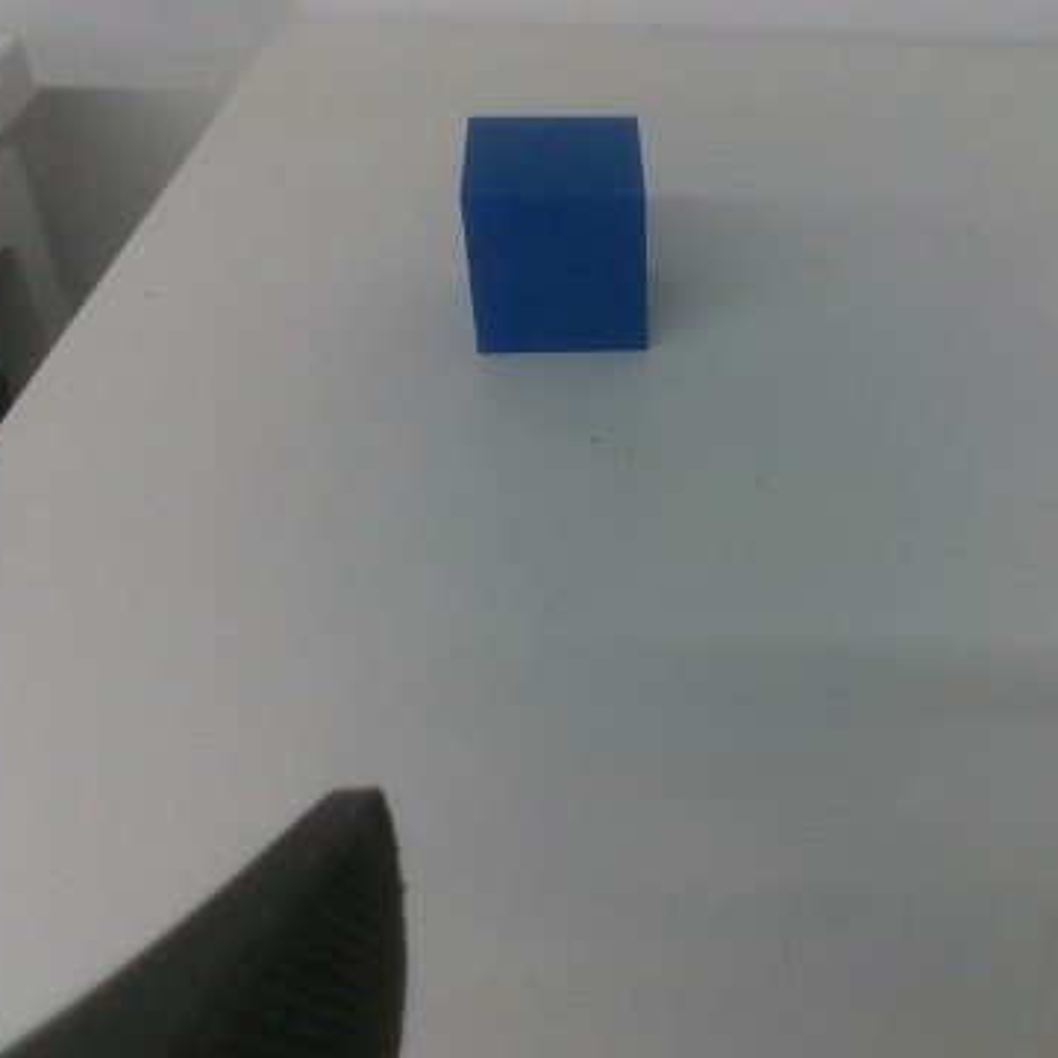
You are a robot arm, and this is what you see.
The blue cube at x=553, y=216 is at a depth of 36.5cm.
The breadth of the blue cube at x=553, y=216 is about 4.9cm.
